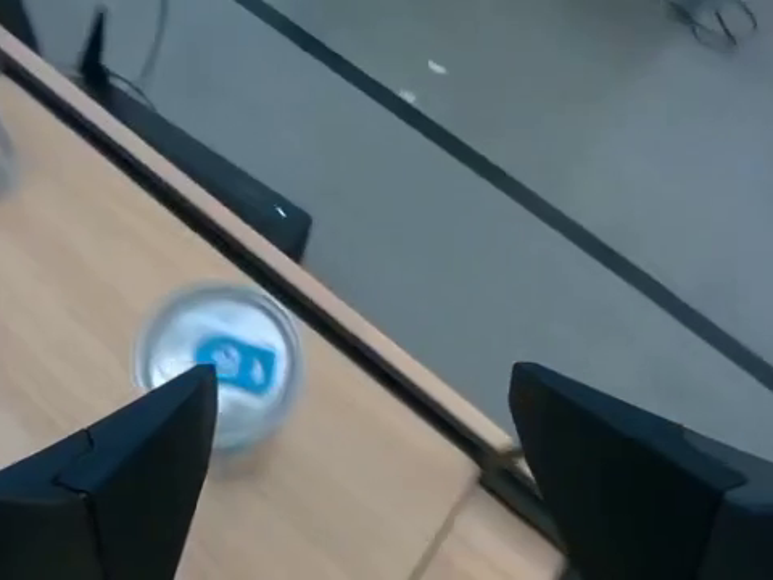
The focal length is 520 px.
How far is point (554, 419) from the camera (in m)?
0.090
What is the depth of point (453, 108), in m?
1.615
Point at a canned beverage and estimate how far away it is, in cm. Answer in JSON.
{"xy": [223, 327], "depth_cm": 17.1}
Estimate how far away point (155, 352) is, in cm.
17.0
